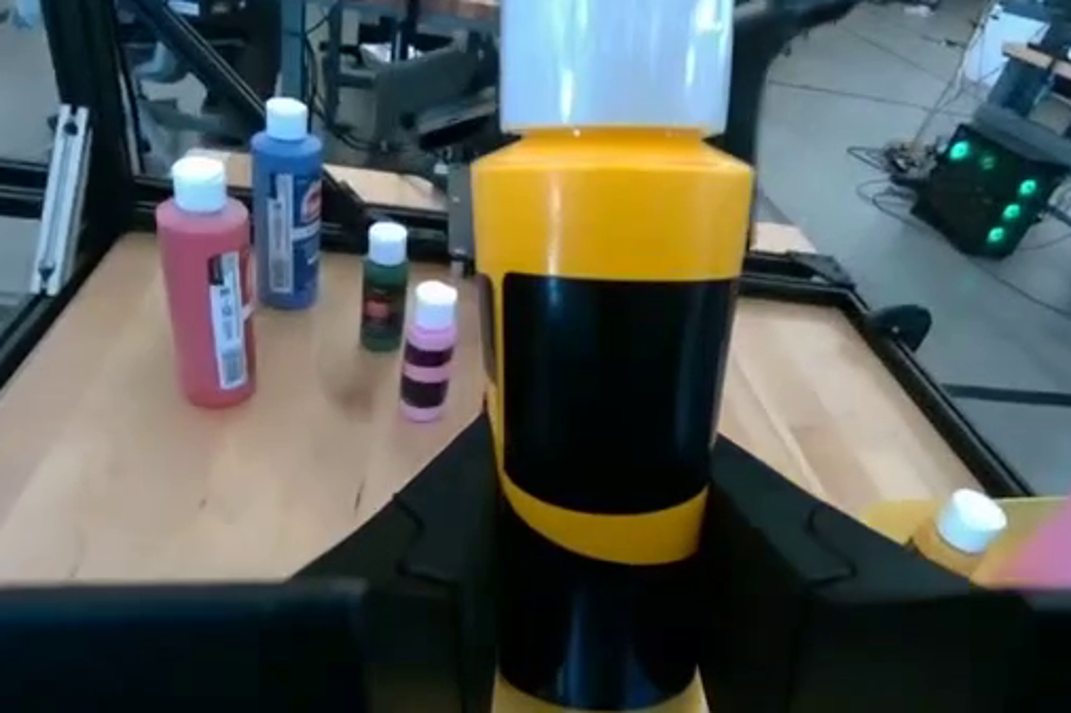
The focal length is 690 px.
Prompt: Would the tall pink bottle at (x=202, y=216) make it through a 0.8 in-wide passage? Reply YES or NO.
Response: NO.

Prompt: From the camera, how far is the tall pink bottle at (x=202, y=216)? Round it.
Response: 15 in.

Prompt: When you look at this picture and think about how far things are from the camera, which would you say is nearer, the white cap at (x=974, y=521) or the yellow paint bottle at (x=610, y=202)?
Response: The yellow paint bottle.

